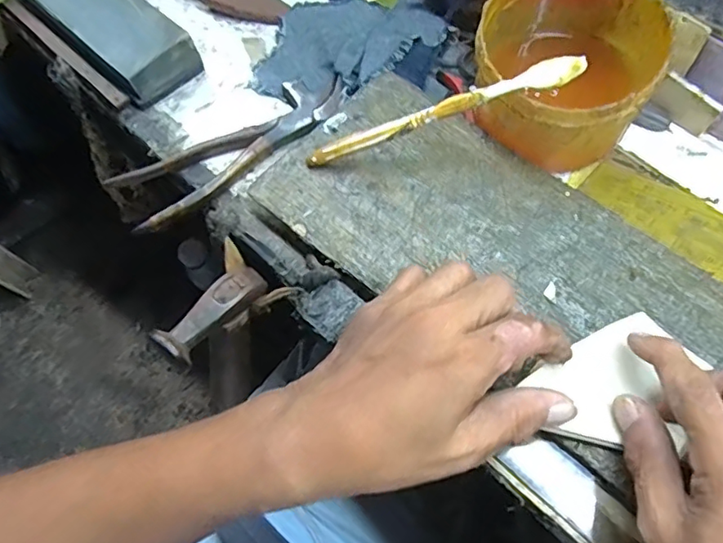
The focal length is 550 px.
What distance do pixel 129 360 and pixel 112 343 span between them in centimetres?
5.2

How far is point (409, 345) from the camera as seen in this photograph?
0.864 ft

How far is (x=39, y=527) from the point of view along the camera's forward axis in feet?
0.893

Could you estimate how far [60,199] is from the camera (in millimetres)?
1232

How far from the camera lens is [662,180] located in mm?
401

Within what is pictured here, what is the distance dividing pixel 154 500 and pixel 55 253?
1.264 metres

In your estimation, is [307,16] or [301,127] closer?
[301,127]

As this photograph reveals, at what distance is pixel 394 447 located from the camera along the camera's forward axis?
0.250m

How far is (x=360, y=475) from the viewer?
10.06 inches

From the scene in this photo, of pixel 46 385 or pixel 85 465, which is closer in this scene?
pixel 85 465

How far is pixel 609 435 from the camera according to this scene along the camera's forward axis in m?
0.301

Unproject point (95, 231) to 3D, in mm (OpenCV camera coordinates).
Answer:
(-653, -97, 1368)

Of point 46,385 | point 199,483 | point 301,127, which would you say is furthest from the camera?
point 46,385

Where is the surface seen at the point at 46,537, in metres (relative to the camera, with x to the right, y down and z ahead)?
(-0.154, 0.130, 0.272)

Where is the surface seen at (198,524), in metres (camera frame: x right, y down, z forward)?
(-0.081, 0.126, 0.276)

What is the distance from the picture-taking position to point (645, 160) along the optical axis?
16.08 inches

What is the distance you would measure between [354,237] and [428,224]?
51 mm

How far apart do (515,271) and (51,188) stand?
1.143m

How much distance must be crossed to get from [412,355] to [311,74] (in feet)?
0.939

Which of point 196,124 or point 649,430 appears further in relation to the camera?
point 196,124

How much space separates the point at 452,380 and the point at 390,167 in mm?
186

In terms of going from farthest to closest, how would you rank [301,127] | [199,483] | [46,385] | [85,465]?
1. [46,385]
2. [301,127]
3. [85,465]
4. [199,483]

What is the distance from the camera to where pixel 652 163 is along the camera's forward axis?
1.337 ft
